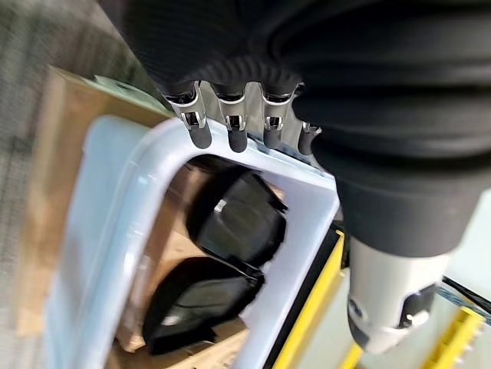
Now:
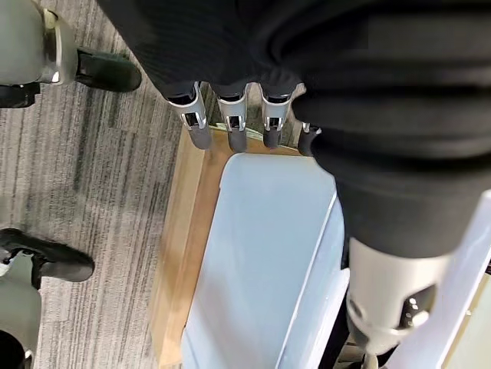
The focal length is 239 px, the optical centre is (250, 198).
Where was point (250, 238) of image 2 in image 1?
[103, 209]
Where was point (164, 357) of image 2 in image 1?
[21, 327]
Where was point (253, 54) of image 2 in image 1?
on the gripper
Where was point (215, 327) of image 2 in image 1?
[70, 295]
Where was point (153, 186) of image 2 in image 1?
[12, 142]
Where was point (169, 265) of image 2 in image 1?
[27, 233]
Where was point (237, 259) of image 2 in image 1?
[91, 229]
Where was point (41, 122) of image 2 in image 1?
out of view
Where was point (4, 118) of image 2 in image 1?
out of view
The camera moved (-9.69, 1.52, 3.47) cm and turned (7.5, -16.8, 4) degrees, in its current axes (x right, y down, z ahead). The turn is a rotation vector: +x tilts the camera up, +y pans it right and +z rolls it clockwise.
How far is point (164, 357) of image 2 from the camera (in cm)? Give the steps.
Same point in image 1: (21, 327)
Lens distortion: small
Corrected for the turn = (21, 327) rotated by (-7.5, 16.8, -4) degrees = (126, 352)
Shift in x = 126 − 164 = -38 px
Pixels from centre = 126 − 250 = -124 px
Depth = (focal length × move right − pixels from centre × move ahead) / shift = (239 × (-9.69) − (-124) × 3.47) / (-38) = (-2315.91 − (-430.28)) / (-38) = -1885.63 / (-38) = 49.6 cm
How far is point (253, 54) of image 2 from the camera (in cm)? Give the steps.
Same point in image 1: it moves with the camera, so can't triangulate
Depth ≈ 6.8 cm
